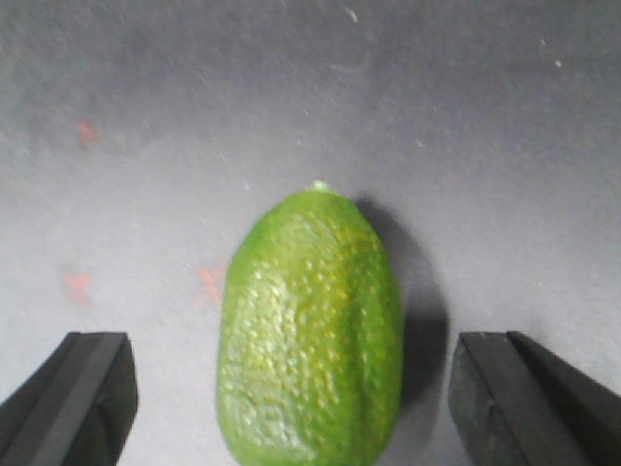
How long would a straight line from point (70, 11) to point (325, 346) be in millimeters? Somewhere around 169mm.
Give an estimate of the distance between point (282, 123) and point (466, 192). Measure in millimeters. My estimate is 63mm.
Which object, point (176, 122) or point (466, 192), has more distance to the camera? Point (176, 122), I'd say.
From where this photo was taken, how far away is point (267, 104) in millimeters? Approximately 186mm.
What is the depth value of point (136, 367) in millimeters? Somewhere near 188mm.
